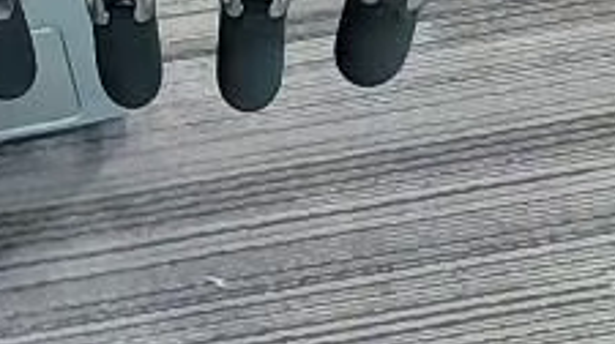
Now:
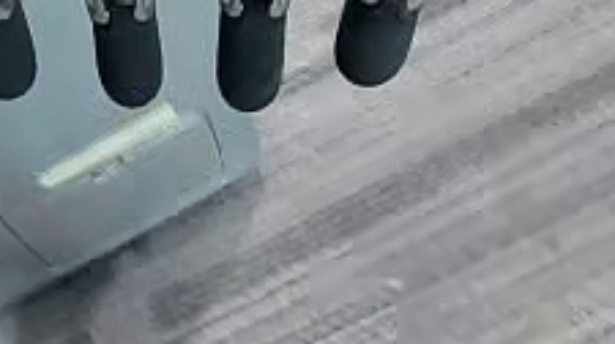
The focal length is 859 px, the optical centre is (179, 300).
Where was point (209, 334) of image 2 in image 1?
[11, 277]
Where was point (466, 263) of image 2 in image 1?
[294, 283]
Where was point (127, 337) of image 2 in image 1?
out of view
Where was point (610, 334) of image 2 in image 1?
out of view
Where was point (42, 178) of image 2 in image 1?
out of view
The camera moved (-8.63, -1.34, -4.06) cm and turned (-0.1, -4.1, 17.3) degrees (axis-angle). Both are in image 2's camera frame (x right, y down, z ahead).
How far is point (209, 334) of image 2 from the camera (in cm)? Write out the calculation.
In image 1: (11, 277)
Lens distortion: small
Without the rotation = (11, 277) rotated by (0.1, 4.1, -17.3) degrees = (74, 317)
Disparity in x = 74 − 209 = -135 px
Pixels from centre = 74 − 179 = -105 px
Depth = (focal length × move right − pixels from centre × move ahead) ÷ disparity = (859 × (-8.63) − (-105) × (-4.06)) ÷ (-135) = (-7413.17 − 426.3) ÷ (-135) = -7839.47 ÷ (-135) = 58.1 cm
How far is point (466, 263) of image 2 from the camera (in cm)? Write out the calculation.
In image 1: (294, 283)
Lens distortion: small
Without the rotation = (294, 283) rotated by (0.1, 4.1, -17.3) degrees = (346, 238)
Disparity in x = 346 − 466 = -120 px
Pixels from centre = 346 − 179 = 167 px
Depth = (focal length × move right − pixels from centre × move ahead) ÷ disparity = (859 × (-8.63) − 167 × (-4.06)) ÷ (-120) = (-7413.17 − (-678.02)) ÷ (-120) = -6735.15 ÷ (-120) = 56.1 cm
